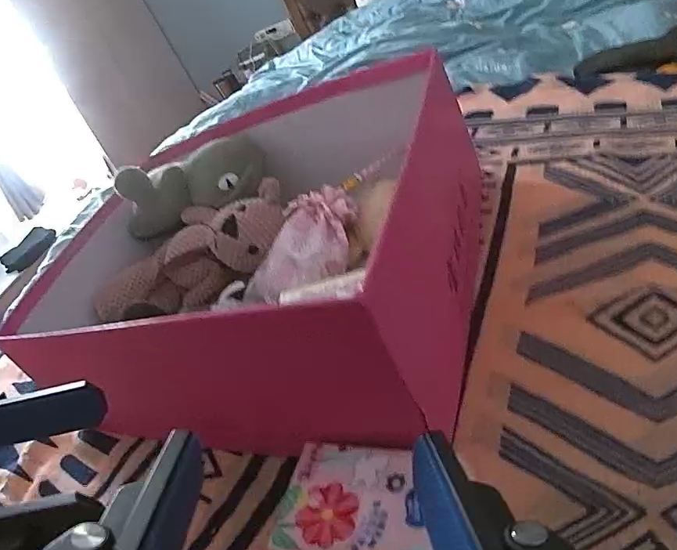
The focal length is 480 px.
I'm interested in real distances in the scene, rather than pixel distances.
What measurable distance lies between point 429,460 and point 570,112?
15.18 inches

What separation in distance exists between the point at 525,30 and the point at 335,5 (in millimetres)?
1212

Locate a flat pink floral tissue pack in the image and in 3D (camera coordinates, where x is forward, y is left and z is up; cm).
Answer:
(365, 511), at (16.7, -1.1, -8.9)

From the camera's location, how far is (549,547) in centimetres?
6.8

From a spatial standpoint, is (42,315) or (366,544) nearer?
(366,544)

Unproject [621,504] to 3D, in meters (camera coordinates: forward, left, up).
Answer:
(0.147, -0.112, -0.084)

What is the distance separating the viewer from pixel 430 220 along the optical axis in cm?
20.5

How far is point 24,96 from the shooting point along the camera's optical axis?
2016 millimetres

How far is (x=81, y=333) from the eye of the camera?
204 millimetres

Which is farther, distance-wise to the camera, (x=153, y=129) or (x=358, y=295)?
(x=153, y=129)

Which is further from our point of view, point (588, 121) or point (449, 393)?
point (588, 121)

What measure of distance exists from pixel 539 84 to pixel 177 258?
1.286 feet

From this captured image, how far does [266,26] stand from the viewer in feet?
7.604

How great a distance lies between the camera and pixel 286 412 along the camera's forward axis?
0.198m

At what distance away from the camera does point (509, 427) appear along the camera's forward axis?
0.645ft

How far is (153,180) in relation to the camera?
36.9 cm

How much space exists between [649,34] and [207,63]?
247.0 centimetres

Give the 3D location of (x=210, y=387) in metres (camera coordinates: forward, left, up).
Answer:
(0.201, 0.056, -0.049)
